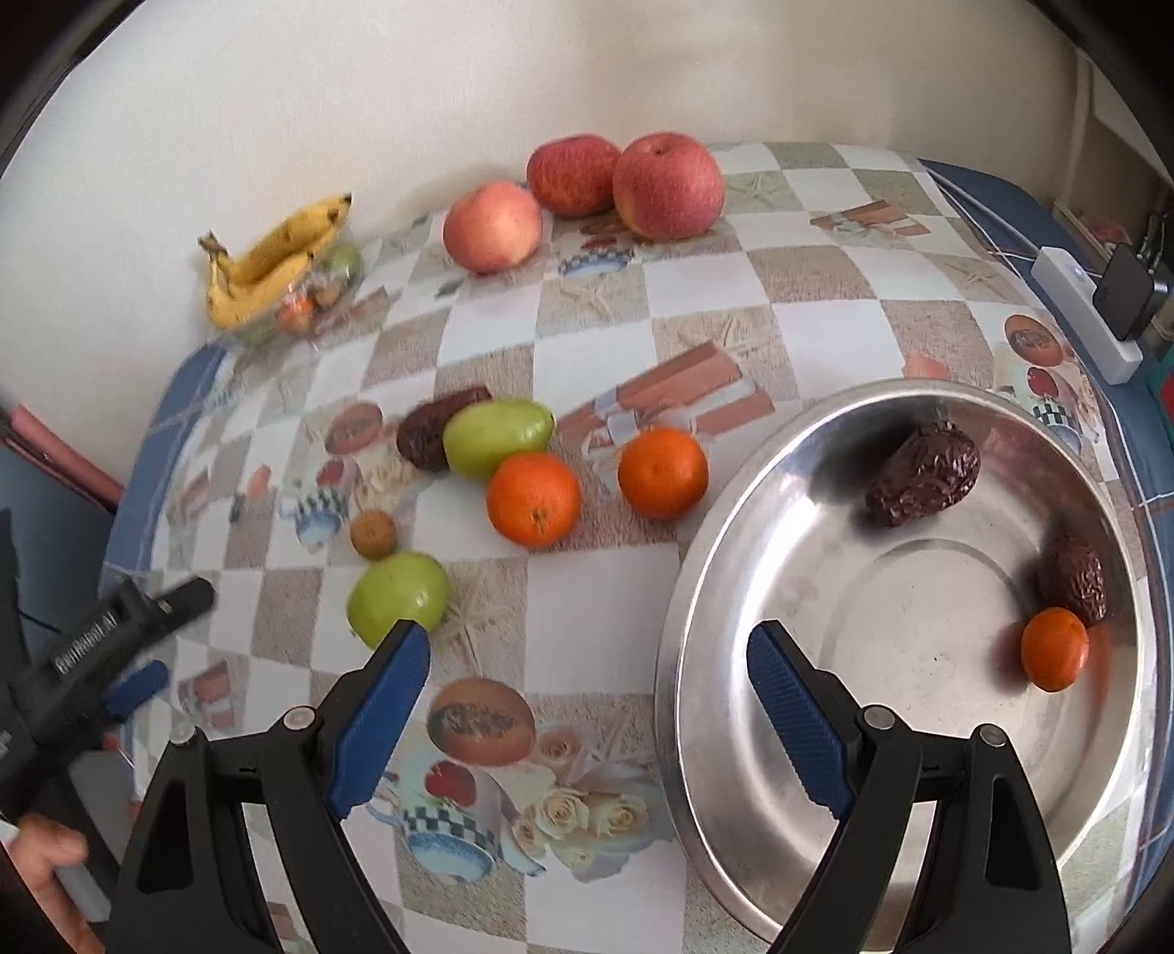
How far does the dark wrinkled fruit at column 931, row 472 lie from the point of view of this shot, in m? 0.137 m
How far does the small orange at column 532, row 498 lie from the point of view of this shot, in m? 0.176 m
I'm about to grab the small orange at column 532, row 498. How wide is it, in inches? 1.5 in
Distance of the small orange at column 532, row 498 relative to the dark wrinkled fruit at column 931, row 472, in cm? 16.1 cm
